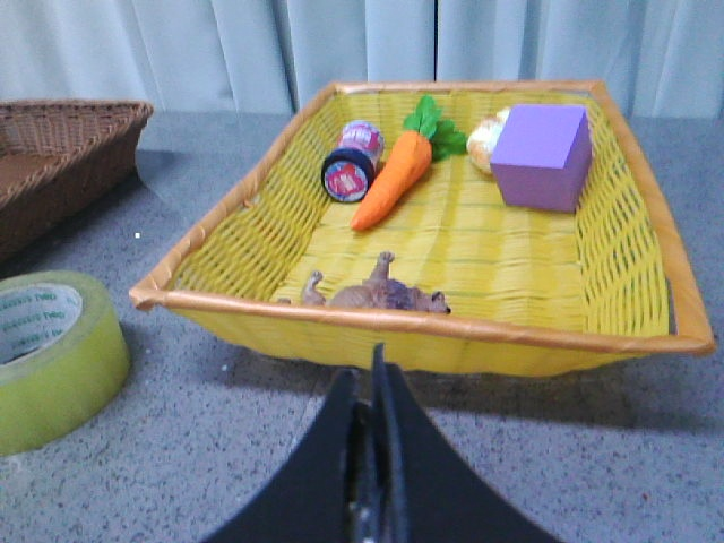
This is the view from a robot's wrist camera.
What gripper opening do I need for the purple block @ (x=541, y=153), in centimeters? about 8.4 cm
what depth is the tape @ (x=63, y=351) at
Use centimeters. about 30.7 cm
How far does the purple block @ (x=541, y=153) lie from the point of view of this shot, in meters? about 0.436 m
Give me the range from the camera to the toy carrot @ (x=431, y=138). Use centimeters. about 56.2 cm
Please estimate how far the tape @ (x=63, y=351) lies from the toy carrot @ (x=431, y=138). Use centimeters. about 38.6 cm
